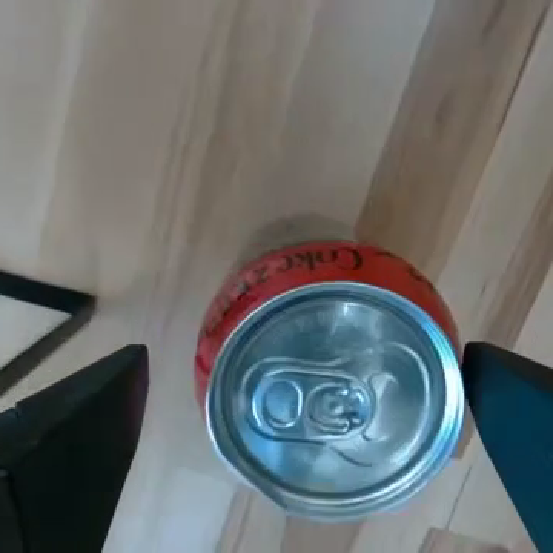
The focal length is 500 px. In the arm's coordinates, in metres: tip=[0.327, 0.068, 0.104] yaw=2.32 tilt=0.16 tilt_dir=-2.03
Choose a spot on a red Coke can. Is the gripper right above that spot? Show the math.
Red Coke can: pixel (331, 403)
Spot straight below the gripper: (310, 368)
Error right in the image: about 0.004 m
Error up in the image: about -0.004 m
Image right, in the arm's axes = (cos(yaw), sin(yaw)) = (cos(2.32), sin(2.32)) = (-0.681, 0.732)
Image up, in the arm's axes = (-sin(yaw), cos(yaw)) = (-0.732, -0.681)
Move = error right * image right + error up * image up = 0.004 * (-0.681, 0.732) + (-0.004) * (-0.732, -0.681) = (0.000, 0.006) m
Target = tip + move = (0.327, 0.068) + (0.000, 0.006) = (0.327, 0.074) m
Distance to move = sqrt(0.000^2 + 0.006^2) = 0.006 m
Lined up (within 0.02 m)? 0.006 < 0.02, so yes
